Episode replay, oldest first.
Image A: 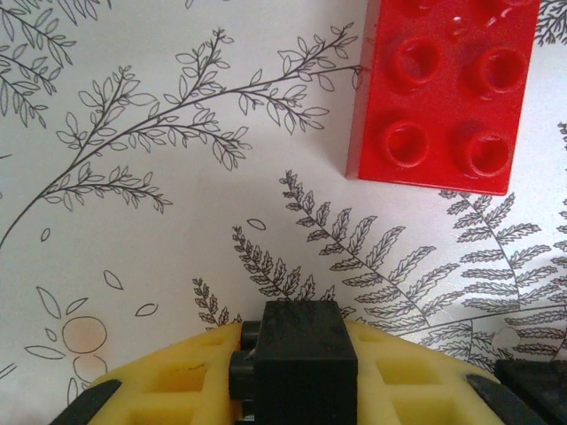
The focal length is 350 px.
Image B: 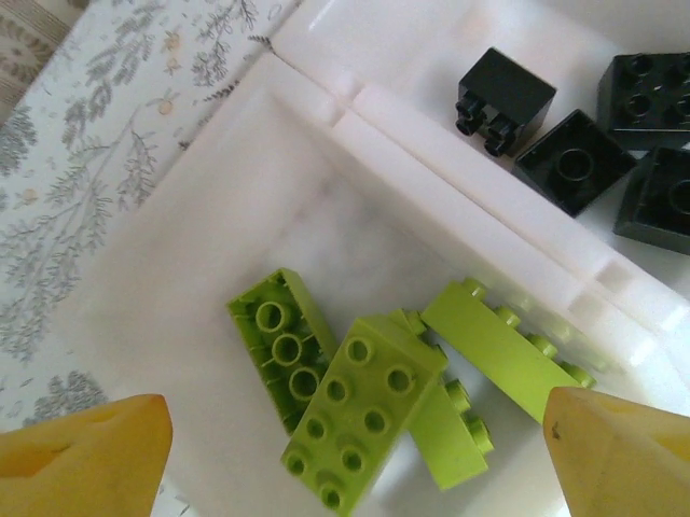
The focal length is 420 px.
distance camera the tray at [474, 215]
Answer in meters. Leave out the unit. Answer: 0.113
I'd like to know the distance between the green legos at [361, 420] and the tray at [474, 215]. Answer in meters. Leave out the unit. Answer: 0.074
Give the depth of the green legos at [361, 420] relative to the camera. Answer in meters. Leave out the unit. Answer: 0.135
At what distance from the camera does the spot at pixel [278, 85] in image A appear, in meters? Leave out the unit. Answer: 0.089
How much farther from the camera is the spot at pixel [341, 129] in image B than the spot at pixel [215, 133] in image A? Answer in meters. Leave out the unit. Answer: 0.037
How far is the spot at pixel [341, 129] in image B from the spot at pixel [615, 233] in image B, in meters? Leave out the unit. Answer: 0.118
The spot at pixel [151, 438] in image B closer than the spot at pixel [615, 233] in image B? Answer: yes
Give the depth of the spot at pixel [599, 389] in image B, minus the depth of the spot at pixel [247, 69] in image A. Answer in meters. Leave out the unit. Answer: 0.053
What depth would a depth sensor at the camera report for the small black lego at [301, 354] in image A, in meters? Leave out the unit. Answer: 0.066
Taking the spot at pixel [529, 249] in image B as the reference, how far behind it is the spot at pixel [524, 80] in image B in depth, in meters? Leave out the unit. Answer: 0.050
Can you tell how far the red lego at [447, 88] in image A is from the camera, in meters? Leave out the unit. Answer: 0.069
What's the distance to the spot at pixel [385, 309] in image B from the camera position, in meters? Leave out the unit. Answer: 0.191
